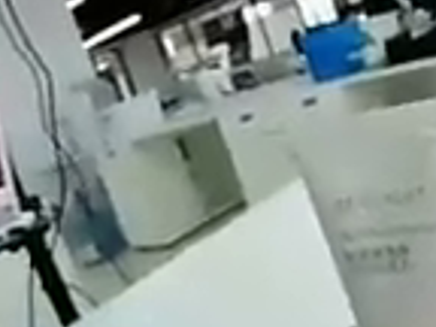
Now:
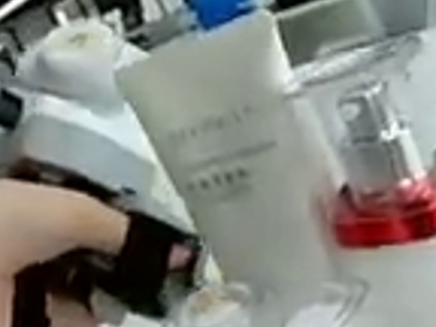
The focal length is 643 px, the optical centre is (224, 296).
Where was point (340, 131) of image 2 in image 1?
out of view
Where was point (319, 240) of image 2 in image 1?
out of view
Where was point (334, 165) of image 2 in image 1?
out of view
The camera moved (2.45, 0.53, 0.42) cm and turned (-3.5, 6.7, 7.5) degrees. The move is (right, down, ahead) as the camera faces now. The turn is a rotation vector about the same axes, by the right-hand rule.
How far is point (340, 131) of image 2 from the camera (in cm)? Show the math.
Match in image 1: out of view, so can't triangulate
Depth by eye ≈ 16.9 cm
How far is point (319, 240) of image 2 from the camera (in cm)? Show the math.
Match in image 1: out of view, so can't triangulate
Depth by eye ≈ 19.6 cm
